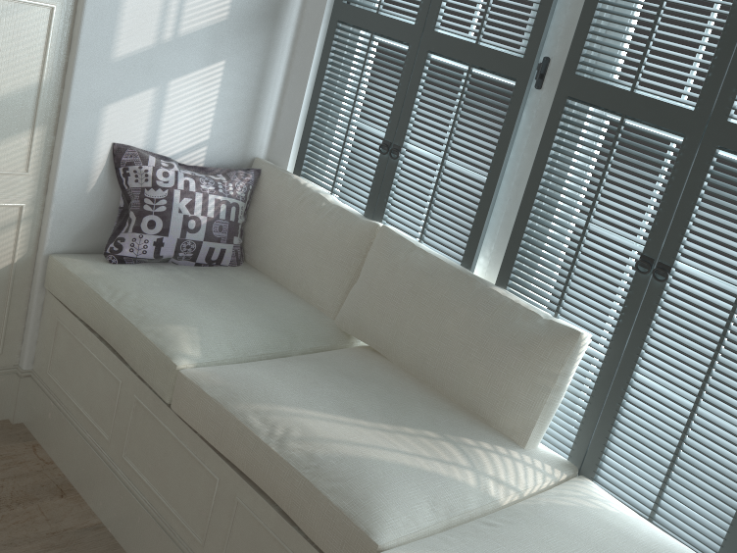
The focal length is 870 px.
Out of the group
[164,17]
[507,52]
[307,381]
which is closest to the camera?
[307,381]

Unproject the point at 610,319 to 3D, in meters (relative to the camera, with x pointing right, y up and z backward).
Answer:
(0.62, -0.11, -2.23)

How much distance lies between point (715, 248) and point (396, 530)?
973mm

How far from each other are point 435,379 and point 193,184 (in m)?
1.04

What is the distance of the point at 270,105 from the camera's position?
3109mm

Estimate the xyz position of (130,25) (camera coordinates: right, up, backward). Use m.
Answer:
(-0.72, 0.77, -2.63)

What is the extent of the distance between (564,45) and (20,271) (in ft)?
5.88

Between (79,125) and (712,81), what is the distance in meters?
1.81

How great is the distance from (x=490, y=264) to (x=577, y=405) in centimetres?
47

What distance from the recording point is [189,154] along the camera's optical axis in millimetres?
2966

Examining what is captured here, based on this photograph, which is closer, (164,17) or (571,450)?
(571,450)

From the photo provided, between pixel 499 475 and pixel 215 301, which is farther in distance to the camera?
pixel 215 301

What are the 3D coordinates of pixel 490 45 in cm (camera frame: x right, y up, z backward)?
(36, 68, -252)

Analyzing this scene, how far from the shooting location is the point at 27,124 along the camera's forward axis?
102 inches

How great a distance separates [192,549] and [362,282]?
2.96ft

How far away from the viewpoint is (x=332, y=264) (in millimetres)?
2770

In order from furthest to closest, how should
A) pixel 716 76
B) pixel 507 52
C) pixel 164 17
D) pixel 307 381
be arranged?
pixel 164 17, pixel 507 52, pixel 307 381, pixel 716 76

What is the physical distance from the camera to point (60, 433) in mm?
2762

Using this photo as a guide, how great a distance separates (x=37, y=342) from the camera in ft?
9.41

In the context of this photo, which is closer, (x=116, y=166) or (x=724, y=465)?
(x=724, y=465)

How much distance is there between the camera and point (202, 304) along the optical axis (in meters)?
2.59

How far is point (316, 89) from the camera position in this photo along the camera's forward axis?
2.97 meters

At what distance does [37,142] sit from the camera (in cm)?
263
